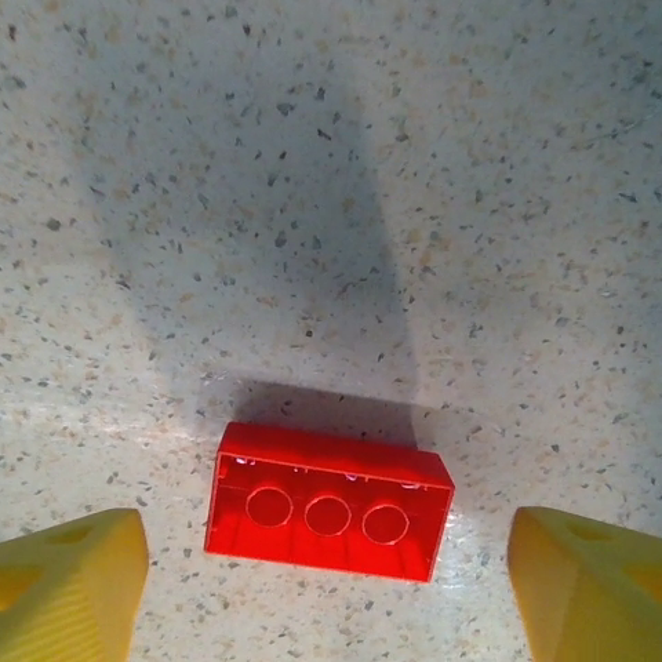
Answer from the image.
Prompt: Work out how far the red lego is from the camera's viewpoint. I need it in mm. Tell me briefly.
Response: About 148 millimeters from the camera.

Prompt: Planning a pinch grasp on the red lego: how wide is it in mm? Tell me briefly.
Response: Looks like 36 millimeters.

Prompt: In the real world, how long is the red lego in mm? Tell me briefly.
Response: 63 millimeters end to end.

